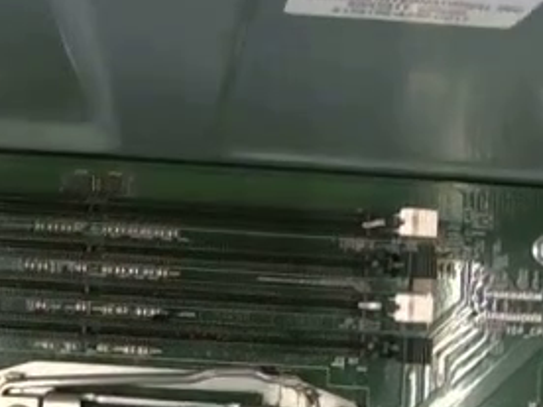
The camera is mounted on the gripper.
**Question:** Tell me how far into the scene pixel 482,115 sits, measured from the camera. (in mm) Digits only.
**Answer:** 150

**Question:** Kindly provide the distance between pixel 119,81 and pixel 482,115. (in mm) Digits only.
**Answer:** 67

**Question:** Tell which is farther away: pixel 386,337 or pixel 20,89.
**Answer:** pixel 386,337

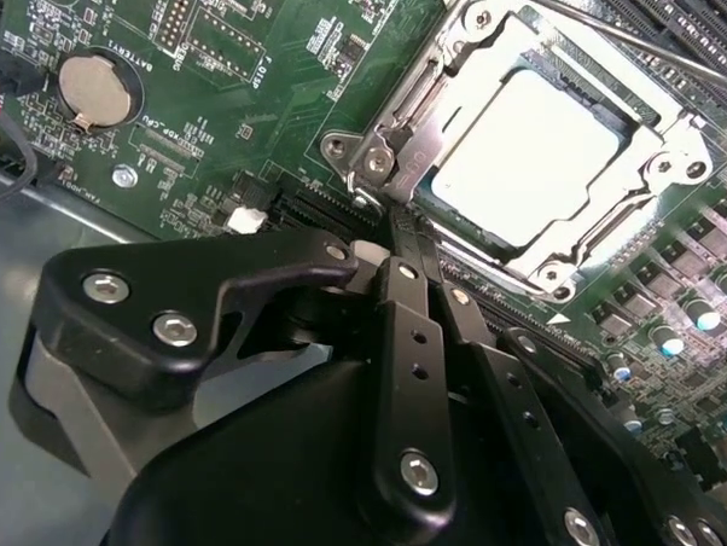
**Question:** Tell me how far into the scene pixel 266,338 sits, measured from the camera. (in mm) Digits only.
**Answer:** 105

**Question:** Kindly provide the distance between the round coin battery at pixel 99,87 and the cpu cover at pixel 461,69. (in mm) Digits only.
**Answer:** 101

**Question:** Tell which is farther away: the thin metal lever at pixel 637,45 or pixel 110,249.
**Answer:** thin metal lever at pixel 637,45

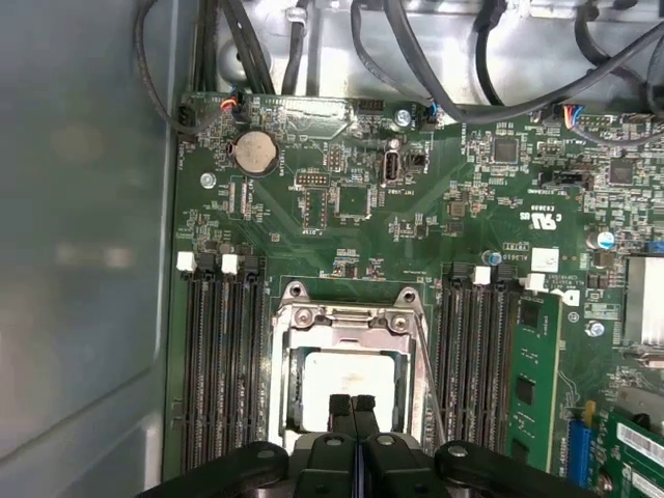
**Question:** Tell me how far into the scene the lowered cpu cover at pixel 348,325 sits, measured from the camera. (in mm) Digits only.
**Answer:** 197

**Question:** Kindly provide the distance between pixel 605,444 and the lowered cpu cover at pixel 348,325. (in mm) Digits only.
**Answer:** 126

